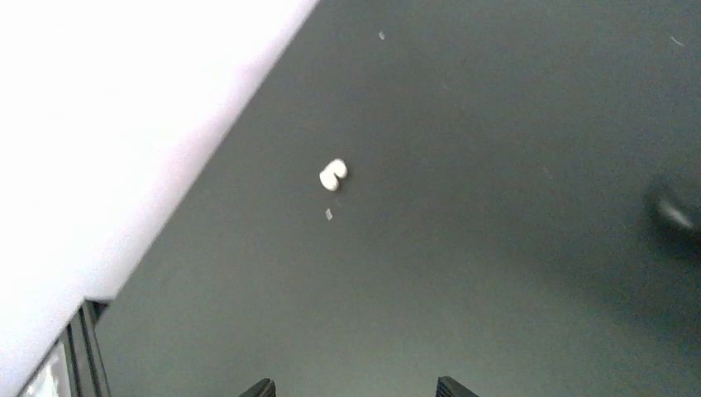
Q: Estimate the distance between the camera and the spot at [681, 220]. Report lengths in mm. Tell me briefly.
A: Looks like 173mm.
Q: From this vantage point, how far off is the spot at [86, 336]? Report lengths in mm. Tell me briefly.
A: Its depth is about 499mm.
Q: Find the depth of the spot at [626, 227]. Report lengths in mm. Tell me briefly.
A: 202mm, roughly.
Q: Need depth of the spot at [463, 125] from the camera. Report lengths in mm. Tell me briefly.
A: Approximately 297mm.
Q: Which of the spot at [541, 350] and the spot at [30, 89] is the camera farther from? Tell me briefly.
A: The spot at [30, 89].
